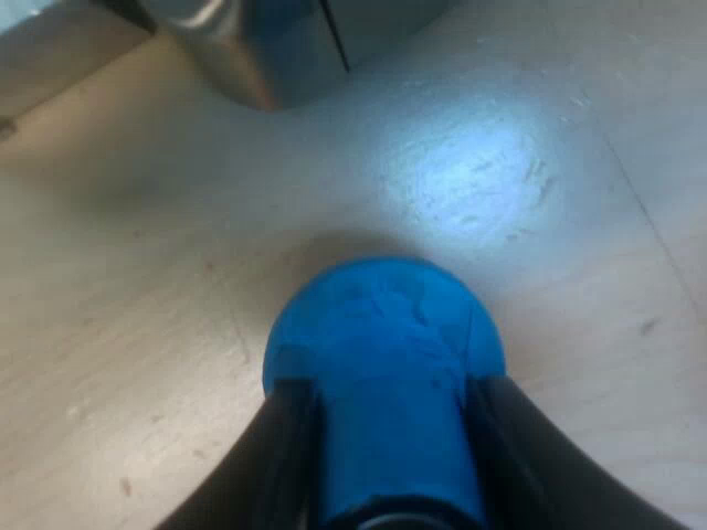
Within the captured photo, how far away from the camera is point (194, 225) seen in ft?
0.51

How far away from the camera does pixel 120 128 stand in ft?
0.48

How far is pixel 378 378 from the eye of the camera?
4.15 inches

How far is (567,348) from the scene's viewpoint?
17.0 cm

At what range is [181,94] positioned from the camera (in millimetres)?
145

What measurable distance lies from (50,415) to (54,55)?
9.1 centimetres

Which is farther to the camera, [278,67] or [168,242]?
[168,242]

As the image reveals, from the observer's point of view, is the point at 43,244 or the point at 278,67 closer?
the point at 278,67

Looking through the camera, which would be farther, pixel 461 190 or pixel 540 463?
pixel 461 190

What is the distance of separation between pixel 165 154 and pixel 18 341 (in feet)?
0.19

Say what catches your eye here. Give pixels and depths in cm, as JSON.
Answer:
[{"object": "blue tamper", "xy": [381, 326], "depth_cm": 12.0}, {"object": "wooden table", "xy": [133, 331], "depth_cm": 16.0}, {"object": "espresso machine", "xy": [265, 44], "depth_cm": 10.1}]

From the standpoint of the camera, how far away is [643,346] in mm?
172

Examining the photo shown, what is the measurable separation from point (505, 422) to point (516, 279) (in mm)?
71

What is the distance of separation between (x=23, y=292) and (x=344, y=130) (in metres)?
0.08

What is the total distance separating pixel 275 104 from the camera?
0.430 feet

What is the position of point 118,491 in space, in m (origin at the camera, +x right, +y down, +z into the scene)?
(-0.062, 0.053, 0.171)

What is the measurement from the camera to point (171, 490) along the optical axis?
172mm

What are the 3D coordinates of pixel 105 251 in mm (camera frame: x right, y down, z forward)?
(-59, -7, 154)
